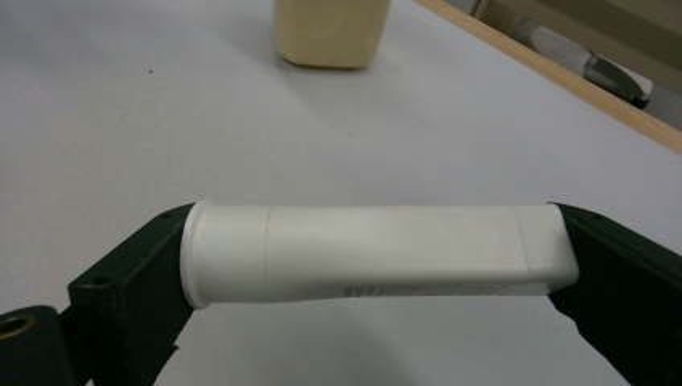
Query: Let me know the depth of the surface at [488, 18]. (Unit: cm)
Result: About 137.6cm
Query: closer to camera: the surface at [47, 135] or the white tube seen at [402, 242]?
Result: The white tube seen at [402, 242]
Query: So is the surface at [23, 166] further from the camera than 10cm, would you say?
Result: Yep
Query: I'd like to know how much farther the surface at [620, 102] is than the surface at [592, 253] from where the camera is. (Unit: cm)
Result: About 30.6cm
Query: How far is the surface at [325, 34] from where the picture was taken? (Unit: cm)
Result: About 24.7cm
Query: Find the distance between the surface at [55, 132] and the camera. (Unit: cm)
Result: About 19.5cm
Query: How far is the surface at [55, 132] away from the white tube seen at [402, 242]? (Unit: cm)
Result: About 21.7cm
